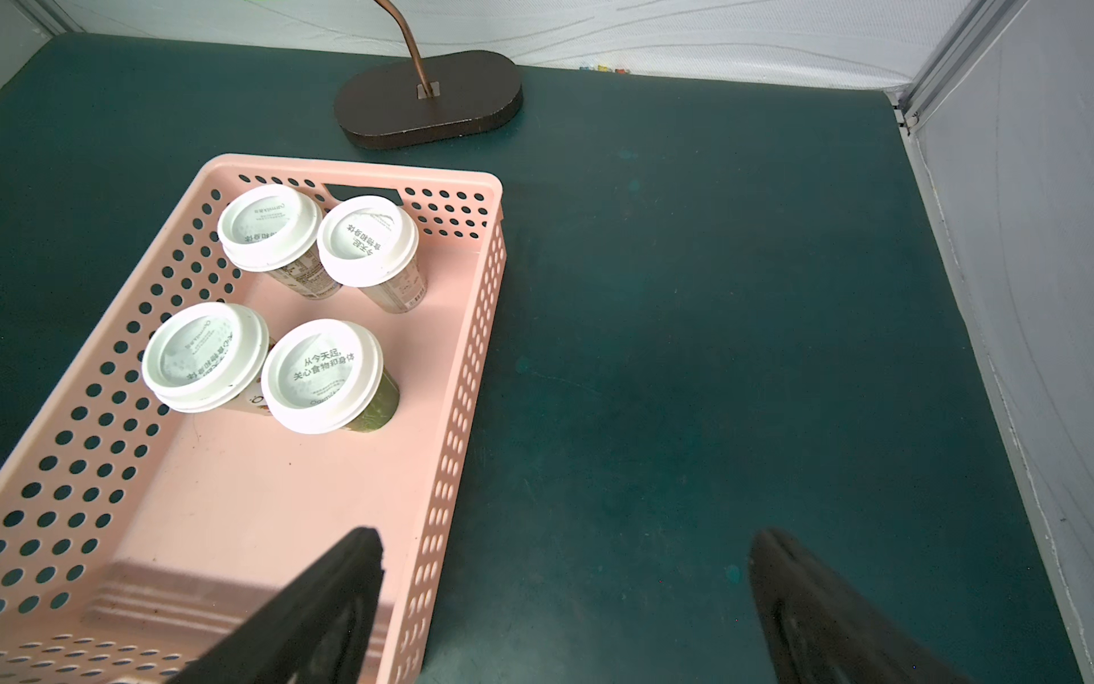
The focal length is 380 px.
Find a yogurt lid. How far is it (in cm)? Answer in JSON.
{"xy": [203, 359], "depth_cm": 26.3}
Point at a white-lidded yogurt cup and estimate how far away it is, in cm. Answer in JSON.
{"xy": [268, 226], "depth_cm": 30.7}
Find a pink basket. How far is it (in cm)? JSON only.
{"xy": [168, 514], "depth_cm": 28.6}
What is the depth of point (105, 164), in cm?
45.0
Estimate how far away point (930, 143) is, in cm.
45.7
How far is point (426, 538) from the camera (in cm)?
23.0
